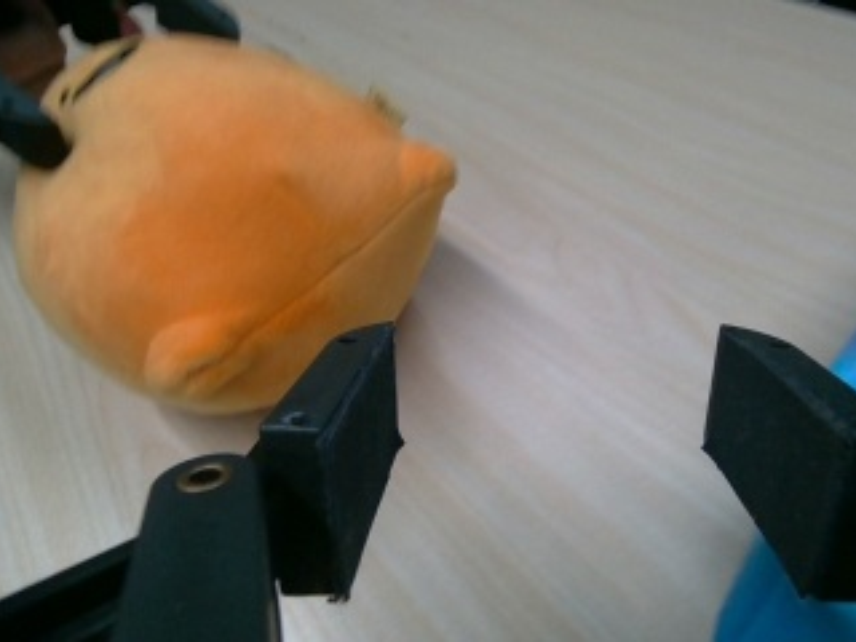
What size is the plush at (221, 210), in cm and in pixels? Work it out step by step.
Physical size: about 11.0 cm
Edges: (142, 392), (288, 59)
Apparent size = sqrt((288 - 142)^2 + (392 - 59)^2) = 364 px
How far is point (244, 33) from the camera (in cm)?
44.8
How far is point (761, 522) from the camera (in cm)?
8.6
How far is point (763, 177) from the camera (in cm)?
29.6
